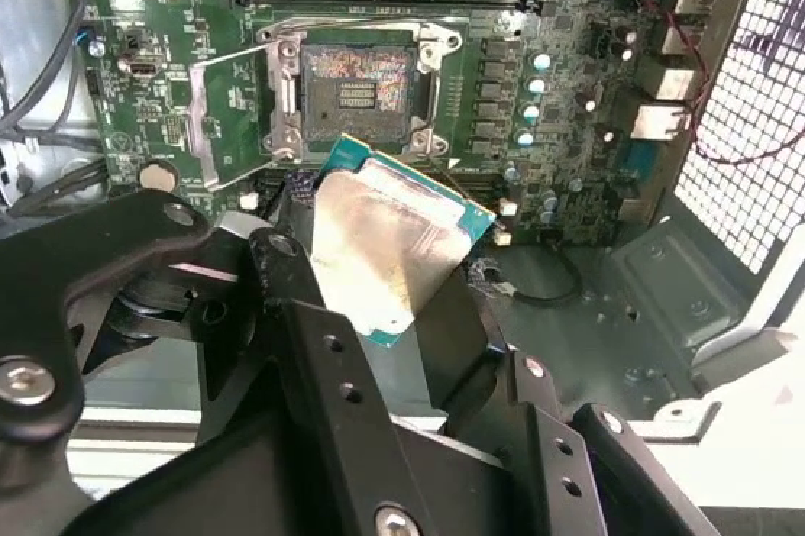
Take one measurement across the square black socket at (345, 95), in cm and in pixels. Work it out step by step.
Actual size: about 6.1 cm
Edges: (300, 95), (416, 95)
Size in the image = 416 - 300 = 116 px
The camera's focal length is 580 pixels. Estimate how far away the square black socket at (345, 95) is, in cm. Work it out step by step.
Distance from the camera = focal length * actual size / size in the image = 580 * 6.1 / 116 = 30.5 cm
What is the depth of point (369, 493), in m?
0.064
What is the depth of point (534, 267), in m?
0.339
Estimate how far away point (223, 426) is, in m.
0.097
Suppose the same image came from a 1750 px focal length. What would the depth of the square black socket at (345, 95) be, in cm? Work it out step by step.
Distance from the camera = focal length * actual size / size in the image = 1750 * 6.1 / 116 = 92.0 cm
